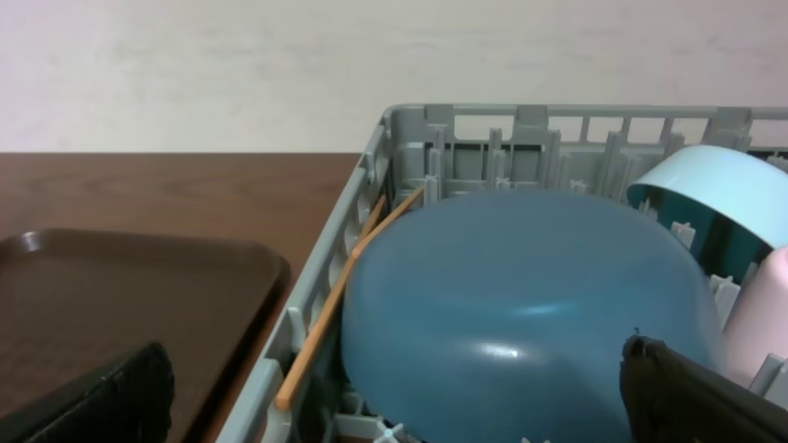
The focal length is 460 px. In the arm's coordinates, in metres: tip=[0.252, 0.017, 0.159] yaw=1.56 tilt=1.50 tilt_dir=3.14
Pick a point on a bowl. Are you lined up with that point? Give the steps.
Bowl: at (534, 318)
Where the gripper would land, going straight down: below the image
Offset right in the image ≈ 0.056 m
Offset up in the image ≈ 0.078 m
Image right, in the arm's axes = (cos(yaw), sin(yaw)) = (cos(1.56), sin(1.56)) = (0.011, 1.000)
Image up, in the arm's axes = (-sin(yaw), cos(yaw)) = (-1.000, 0.011)
Move = offset right × image right + offset up × image up = 0.056 × (0.011, 1.000) + 0.078 × (-1.000, 0.011) = (-0.077, 0.057) m
Goal = tip + move = (0.252, 0.017) + (-0.077, 0.057) = (0.175, 0.074) m
Length of the move = √((-0.077)² + 0.057²) = 0.096 m
Lined up (within 0.02 m)? 0.096 ≥ 0.02, so no
